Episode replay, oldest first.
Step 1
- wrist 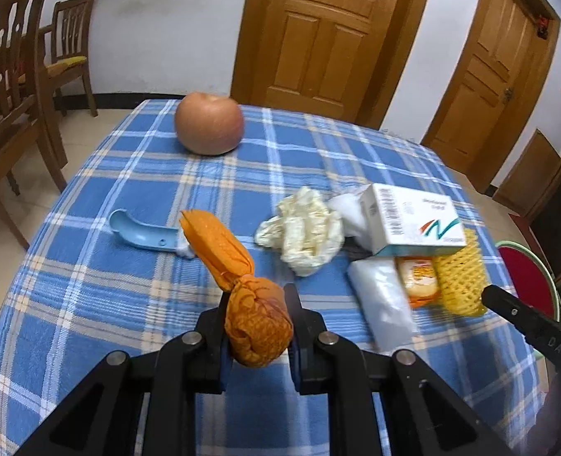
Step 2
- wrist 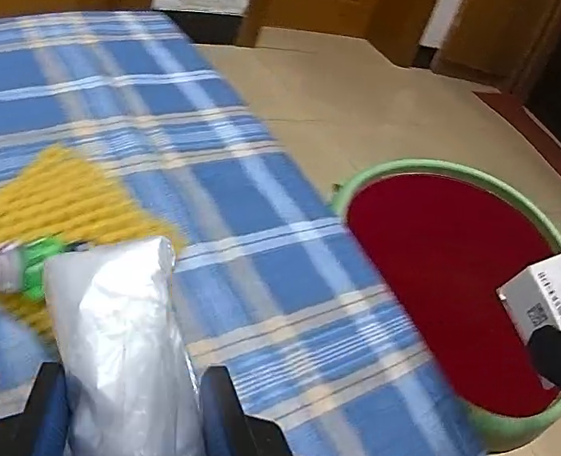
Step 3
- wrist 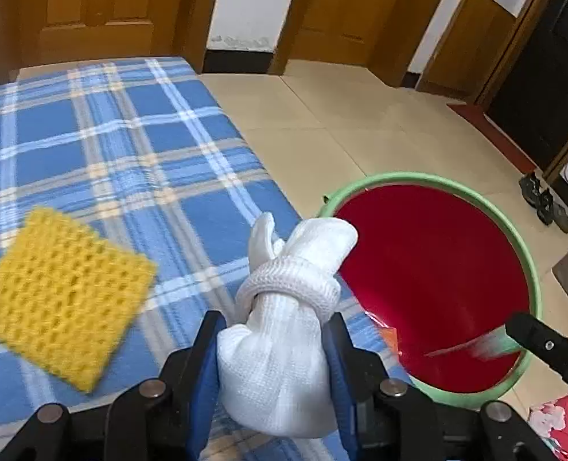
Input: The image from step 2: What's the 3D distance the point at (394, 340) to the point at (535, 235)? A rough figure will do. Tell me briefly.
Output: roughly 25 cm
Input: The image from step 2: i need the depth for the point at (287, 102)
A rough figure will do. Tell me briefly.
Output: Close to 158 cm.
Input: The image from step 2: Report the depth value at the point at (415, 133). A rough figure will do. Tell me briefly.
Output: Approximately 177 cm.
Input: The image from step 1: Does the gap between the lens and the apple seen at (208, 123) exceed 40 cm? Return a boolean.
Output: false
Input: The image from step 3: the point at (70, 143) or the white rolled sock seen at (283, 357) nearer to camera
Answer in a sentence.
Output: The white rolled sock seen at (283, 357) is closest.
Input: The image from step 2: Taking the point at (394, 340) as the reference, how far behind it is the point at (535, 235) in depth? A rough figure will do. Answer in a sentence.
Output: The point at (535, 235) is farther by 17 cm.
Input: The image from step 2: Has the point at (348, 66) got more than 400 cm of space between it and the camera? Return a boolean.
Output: false
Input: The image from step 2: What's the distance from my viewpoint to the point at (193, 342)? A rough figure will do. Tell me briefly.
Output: Depth: 19 cm.
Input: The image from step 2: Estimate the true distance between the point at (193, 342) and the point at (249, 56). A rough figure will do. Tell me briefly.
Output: Best guess: 169 cm.
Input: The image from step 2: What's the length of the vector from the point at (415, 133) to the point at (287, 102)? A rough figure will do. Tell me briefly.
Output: ~52 cm
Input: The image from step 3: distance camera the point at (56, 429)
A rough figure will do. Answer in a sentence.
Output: The point at (56, 429) sits about 6 cm away.
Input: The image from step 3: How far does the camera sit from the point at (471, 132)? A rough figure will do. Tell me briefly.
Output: Looks like 207 cm.
